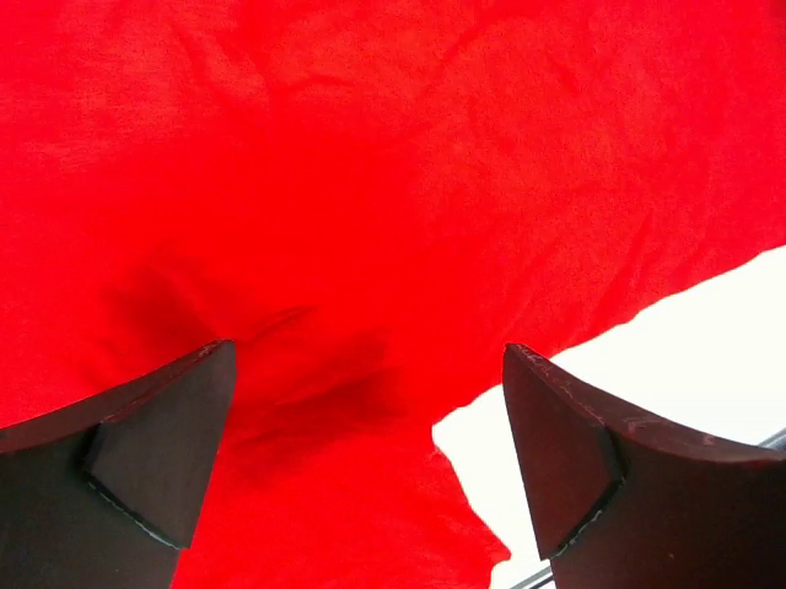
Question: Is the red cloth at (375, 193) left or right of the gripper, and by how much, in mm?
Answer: Best guess: 1 millimeter right.

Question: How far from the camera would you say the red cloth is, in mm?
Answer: Close to 204 millimeters.

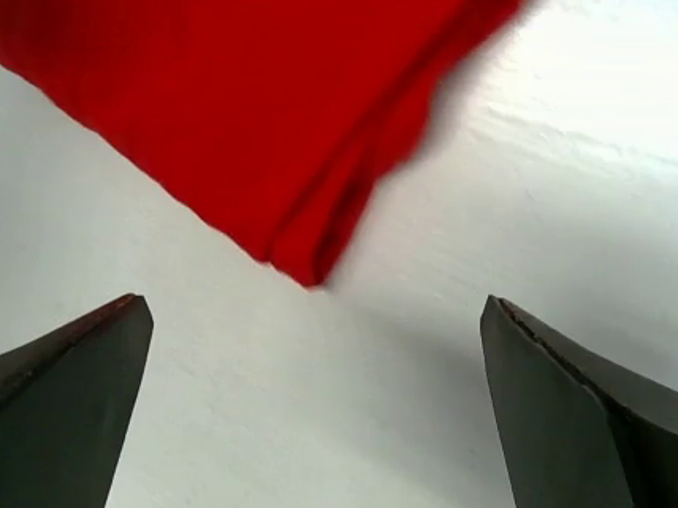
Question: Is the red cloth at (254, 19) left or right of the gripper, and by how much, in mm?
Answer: Best guess: 38 millimeters left.

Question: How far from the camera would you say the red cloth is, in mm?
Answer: Close to 303 millimeters.

